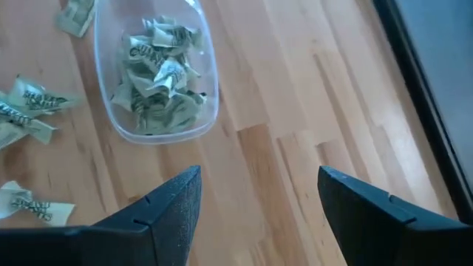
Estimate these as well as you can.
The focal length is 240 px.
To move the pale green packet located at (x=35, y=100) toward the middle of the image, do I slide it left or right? right
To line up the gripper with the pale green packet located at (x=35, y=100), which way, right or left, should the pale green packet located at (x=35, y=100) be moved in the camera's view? right
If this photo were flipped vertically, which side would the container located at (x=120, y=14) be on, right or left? left
